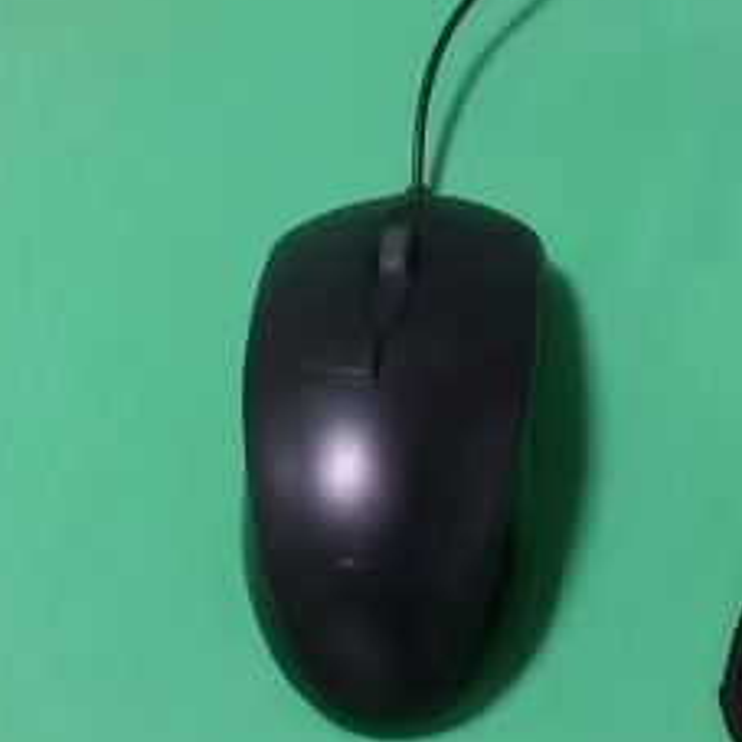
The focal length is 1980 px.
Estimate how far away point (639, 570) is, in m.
0.382
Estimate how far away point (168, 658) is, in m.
0.385
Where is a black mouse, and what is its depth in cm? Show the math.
Location: (390, 380)
Opposite edges: (363, 729), (404, 198)
Span in pixels = √((404 - 363)² + (729 - 198)²) = 533 px
Actual span ≈ 10.6 cm
Distance = focal length × actual span / span in pixels = 1980 × 10.6 / 533 = 39.4 cm
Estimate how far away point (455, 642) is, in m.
0.358
